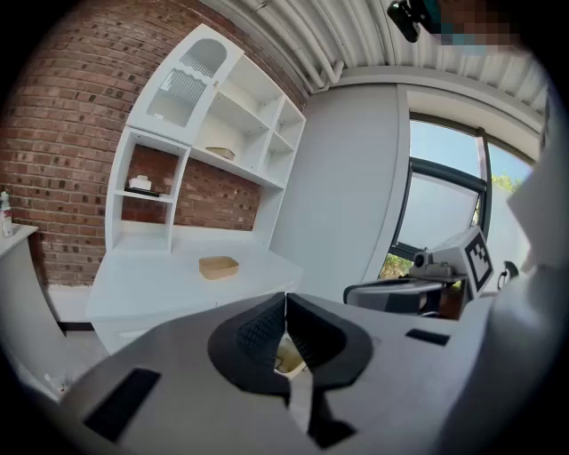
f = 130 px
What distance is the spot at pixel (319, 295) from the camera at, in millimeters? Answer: 1109 mm
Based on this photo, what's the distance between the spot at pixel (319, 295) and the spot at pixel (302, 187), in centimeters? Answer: 105.9 cm
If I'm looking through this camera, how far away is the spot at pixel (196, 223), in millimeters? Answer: 894 mm
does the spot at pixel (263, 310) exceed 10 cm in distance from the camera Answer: nope
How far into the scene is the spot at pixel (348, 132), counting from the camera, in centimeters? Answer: 108.4 cm
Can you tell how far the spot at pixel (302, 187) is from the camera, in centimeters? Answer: 133.8 cm
